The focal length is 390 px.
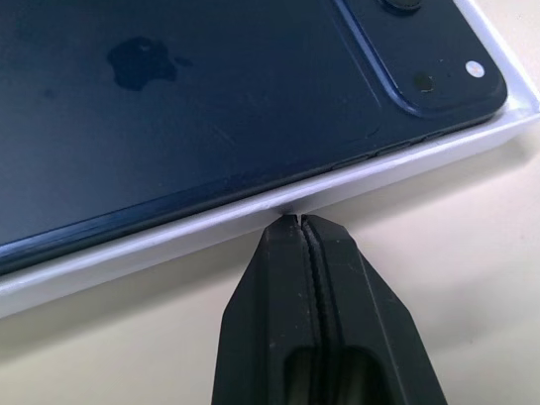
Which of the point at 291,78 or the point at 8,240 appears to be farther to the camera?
the point at 291,78

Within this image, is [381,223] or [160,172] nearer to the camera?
[160,172]

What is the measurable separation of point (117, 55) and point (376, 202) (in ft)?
0.269

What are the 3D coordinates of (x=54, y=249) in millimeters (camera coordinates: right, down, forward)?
(-42, 9, 74)

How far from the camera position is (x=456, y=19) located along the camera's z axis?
0.119m

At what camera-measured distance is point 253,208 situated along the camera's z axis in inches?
3.43

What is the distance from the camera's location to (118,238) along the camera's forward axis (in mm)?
80

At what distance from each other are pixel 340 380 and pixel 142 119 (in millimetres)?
66

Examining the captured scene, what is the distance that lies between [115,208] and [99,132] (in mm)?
19

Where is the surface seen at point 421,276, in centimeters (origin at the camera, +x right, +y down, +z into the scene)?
(4.4, 2.2, 11.4)

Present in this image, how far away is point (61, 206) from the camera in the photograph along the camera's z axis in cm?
7.7

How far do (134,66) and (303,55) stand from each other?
4.3 centimetres

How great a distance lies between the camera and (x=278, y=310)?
6.1cm

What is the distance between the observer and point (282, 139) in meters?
0.091

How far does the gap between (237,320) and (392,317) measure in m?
0.025

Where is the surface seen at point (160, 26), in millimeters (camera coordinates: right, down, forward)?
(-28, -45, 98)

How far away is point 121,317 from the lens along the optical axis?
9.7 cm

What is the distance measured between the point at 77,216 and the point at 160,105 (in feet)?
0.101

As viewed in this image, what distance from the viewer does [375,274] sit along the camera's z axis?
0.070 m

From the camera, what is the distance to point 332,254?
7.1 centimetres
